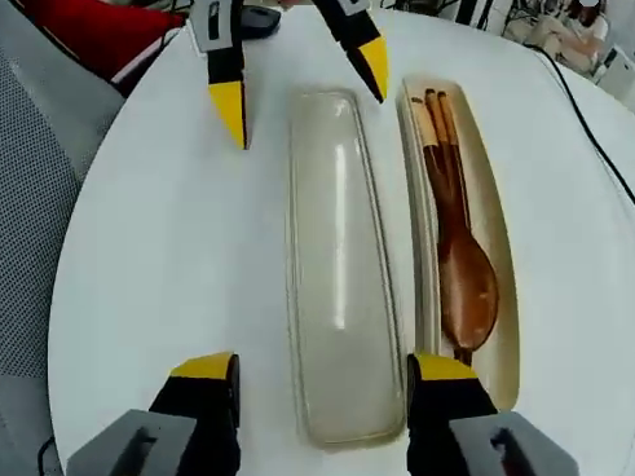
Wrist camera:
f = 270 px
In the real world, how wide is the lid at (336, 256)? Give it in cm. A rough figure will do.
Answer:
around 5cm
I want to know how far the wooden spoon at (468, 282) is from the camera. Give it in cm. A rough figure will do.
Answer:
around 12cm
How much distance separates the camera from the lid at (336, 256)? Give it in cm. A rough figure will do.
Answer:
around 15cm
